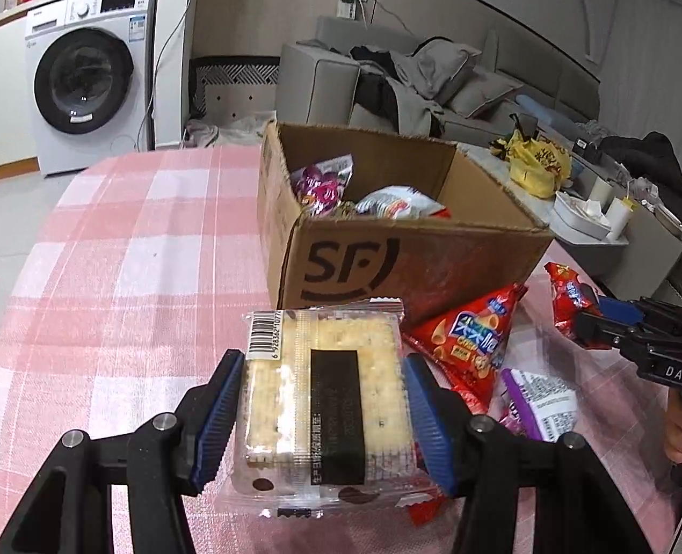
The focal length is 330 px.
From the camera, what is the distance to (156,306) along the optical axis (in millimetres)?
268

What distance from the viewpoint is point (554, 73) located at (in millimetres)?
2483

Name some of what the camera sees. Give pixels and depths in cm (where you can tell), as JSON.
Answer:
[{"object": "clear cracker pack", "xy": [328, 398]}, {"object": "checked table", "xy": [129, 269], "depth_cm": 29.3}, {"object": "cardboard box", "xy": [403, 258], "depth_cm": 22.8}]

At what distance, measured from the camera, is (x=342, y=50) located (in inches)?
72.23

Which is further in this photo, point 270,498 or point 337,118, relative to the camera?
point 337,118

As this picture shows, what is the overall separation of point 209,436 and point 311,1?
236.1 cm

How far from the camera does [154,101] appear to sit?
4.444 feet

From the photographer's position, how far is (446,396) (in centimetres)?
9.2

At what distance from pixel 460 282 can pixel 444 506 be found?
17.8 centimetres

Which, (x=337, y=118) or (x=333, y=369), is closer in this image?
(x=333, y=369)

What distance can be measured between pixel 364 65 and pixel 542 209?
4.143 feet

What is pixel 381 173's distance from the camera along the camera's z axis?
375 millimetres

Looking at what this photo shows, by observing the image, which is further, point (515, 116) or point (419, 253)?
point (515, 116)

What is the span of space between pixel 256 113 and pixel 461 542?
7.842 ft

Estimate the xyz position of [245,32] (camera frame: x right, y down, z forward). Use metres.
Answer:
(-0.584, -1.551, 1.604)

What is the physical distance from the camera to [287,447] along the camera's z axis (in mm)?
92

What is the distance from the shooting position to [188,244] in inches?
13.56

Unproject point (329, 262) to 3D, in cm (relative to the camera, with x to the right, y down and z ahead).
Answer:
(-0.7, -0.9, 21.0)
